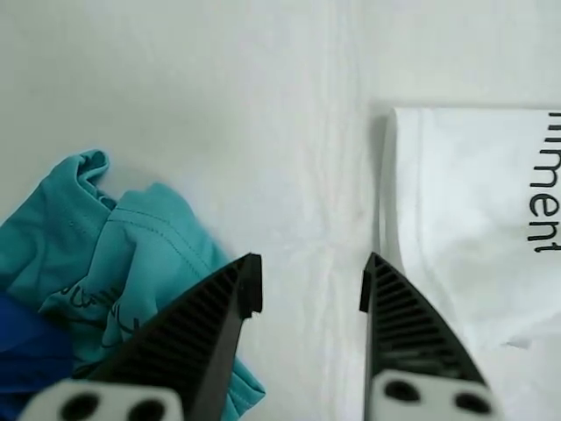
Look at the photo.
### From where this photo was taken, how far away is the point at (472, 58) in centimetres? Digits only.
19.4

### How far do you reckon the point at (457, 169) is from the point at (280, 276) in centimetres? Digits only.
11.1

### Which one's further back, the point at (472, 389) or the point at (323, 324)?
point at (323, 324)

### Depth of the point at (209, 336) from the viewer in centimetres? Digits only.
9.5

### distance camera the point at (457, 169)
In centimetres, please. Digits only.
20.5

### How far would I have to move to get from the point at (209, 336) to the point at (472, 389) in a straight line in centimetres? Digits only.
5.7

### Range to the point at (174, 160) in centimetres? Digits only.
21.9

